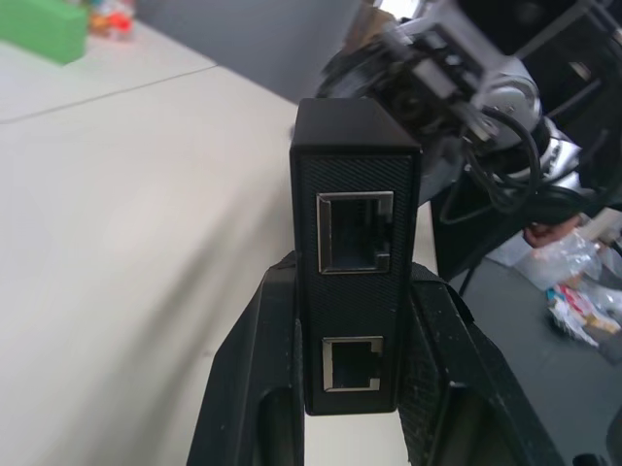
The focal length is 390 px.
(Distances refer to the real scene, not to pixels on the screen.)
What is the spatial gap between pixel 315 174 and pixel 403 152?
0.62 inches

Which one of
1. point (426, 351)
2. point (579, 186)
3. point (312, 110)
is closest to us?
point (426, 351)

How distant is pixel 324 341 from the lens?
0.250ft

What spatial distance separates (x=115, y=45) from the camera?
1.663 ft

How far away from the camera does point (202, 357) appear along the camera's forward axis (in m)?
0.211

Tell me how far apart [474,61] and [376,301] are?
0.130 metres

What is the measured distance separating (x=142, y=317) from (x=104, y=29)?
1.484ft

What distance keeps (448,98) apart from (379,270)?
0.376 feet

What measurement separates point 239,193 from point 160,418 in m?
0.218

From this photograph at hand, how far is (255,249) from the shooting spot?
30.4cm

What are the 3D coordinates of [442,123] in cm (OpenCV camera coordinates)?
(5.5, -4.6, 15.9)

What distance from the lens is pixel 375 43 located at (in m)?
0.158

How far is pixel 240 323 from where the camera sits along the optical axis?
7.0 centimetres

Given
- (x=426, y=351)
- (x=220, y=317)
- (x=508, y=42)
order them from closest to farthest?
1. (x=426, y=351)
2. (x=508, y=42)
3. (x=220, y=317)

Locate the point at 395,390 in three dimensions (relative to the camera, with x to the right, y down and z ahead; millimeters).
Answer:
(18, 33, 80)

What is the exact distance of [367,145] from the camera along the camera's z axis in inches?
2.58

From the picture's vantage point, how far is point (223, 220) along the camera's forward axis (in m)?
0.315

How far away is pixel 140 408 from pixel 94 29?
0.502 m

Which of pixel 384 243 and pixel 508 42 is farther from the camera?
pixel 508 42

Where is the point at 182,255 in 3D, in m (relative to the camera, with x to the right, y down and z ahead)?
(-0.088, 0.015, 0.263)

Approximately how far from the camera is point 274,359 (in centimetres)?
6.1

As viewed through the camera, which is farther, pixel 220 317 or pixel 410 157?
pixel 220 317
